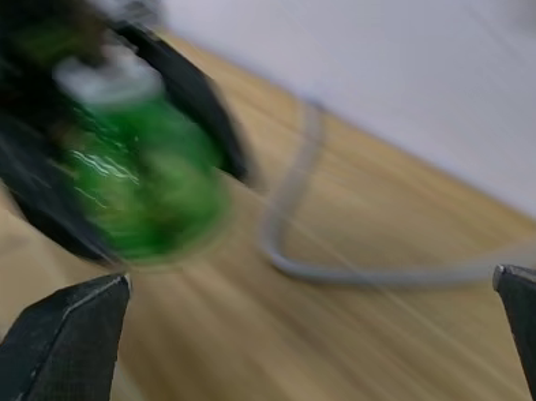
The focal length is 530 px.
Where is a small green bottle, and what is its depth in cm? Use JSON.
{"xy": [147, 180], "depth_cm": 15.7}
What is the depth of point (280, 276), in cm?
36.9
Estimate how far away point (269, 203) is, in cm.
42.2
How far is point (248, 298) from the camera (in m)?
0.363
